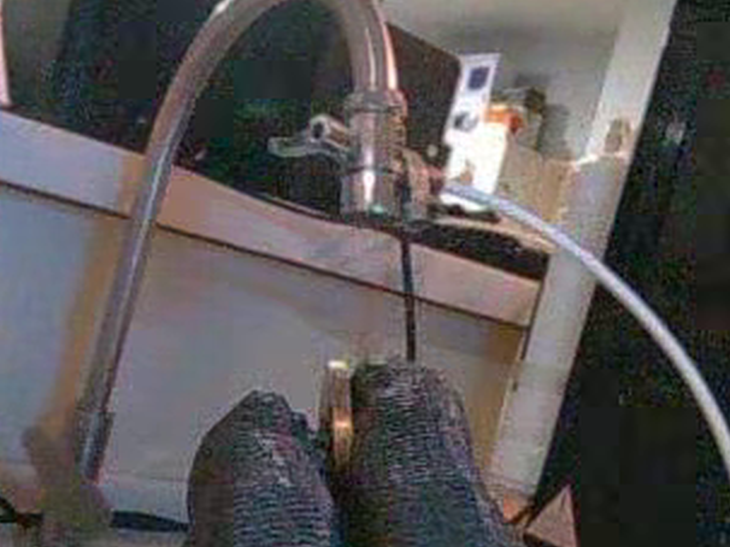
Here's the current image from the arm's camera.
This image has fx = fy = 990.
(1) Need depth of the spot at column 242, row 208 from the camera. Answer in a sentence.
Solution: The distance from the camera to the spot at column 242, row 208 is 59.6 cm.
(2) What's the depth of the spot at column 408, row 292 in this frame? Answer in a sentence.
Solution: Relative to the camera, the spot at column 408, row 292 sits at a depth of 68.7 cm.
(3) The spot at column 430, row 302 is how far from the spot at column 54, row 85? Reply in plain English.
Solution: Straight-line distance, the spot at column 54, row 85 to the spot at column 430, row 302: 29.9 cm.
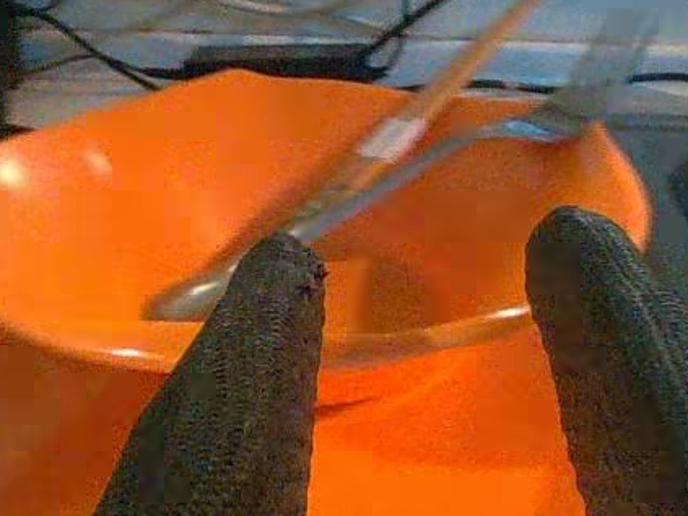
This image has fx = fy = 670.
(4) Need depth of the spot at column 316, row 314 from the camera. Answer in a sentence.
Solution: The distance from the camera to the spot at column 316, row 314 is 9.7 cm.
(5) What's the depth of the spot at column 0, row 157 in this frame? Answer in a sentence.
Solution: Relative to the camera, the spot at column 0, row 157 sits at a depth of 19.9 cm.
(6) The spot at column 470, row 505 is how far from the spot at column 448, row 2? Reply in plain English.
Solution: Straight-line distance, the spot at column 448, row 2 to the spot at column 470, row 505: 40.4 cm.
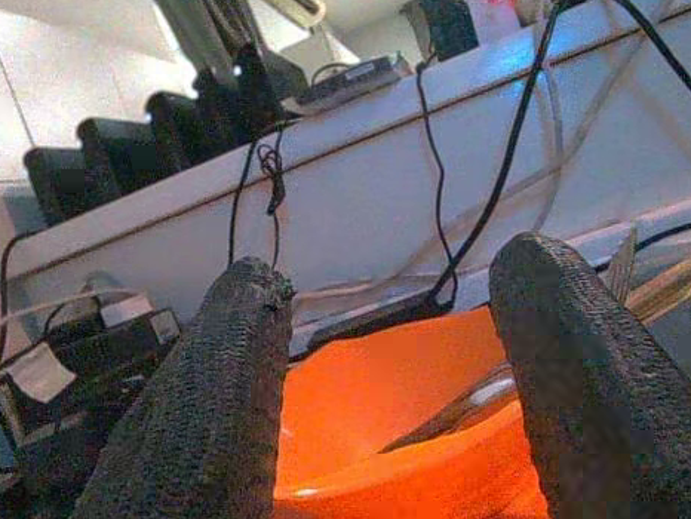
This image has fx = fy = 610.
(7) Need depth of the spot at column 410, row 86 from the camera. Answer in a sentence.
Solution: The distance from the camera to the spot at column 410, row 86 is 55.5 cm.
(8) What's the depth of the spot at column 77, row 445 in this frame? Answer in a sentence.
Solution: Relative to the camera, the spot at column 77, row 445 sits at a depth of 40.6 cm.
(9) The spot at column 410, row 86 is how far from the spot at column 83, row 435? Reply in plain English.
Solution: Straight-line distance, the spot at column 83, row 435 to the spot at column 410, row 86: 39.4 cm.
